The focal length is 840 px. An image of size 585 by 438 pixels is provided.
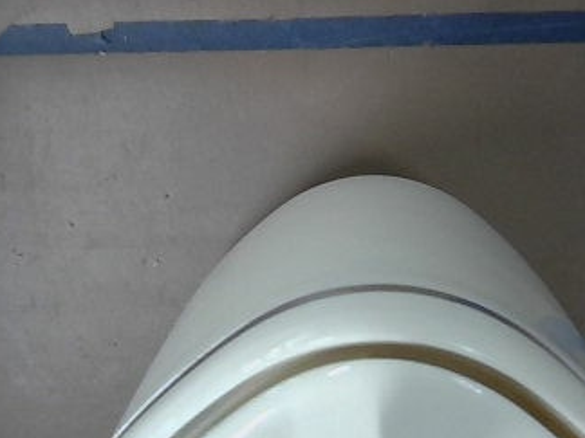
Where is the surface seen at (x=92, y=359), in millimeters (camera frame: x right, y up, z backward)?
(-77, -54, -323)

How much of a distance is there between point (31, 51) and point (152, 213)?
0.224 ft

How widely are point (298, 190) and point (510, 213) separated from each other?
0.074 metres

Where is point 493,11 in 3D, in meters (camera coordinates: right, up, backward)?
(0.064, 0.066, -0.270)

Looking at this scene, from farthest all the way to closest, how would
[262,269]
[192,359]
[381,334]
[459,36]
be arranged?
[459,36], [262,269], [192,359], [381,334]

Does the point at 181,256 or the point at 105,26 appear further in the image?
the point at 181,256

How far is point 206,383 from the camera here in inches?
6.63

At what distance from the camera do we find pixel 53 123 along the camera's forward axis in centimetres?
29.5

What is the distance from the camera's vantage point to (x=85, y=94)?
291mm

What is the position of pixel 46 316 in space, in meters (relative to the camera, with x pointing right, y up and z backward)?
(-0.094, -0.037, -0.319)

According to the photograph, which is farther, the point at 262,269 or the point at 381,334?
the point at 262,269

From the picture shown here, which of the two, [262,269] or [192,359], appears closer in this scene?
[192,359]

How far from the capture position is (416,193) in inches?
10.39

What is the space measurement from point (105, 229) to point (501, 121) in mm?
144

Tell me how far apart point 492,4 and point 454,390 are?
15.3cm

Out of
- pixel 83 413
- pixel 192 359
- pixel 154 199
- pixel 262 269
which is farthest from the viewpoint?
pixel 83 413

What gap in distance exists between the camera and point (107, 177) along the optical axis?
11.77 inches

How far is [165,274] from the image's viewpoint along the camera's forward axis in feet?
1.013

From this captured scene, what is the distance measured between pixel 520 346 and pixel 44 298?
0.207 meters

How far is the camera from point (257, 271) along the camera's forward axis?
8.41 inches

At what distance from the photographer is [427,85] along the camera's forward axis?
0.279 meters

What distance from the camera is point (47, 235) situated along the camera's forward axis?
30.9 cm

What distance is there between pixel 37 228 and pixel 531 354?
0.665ft
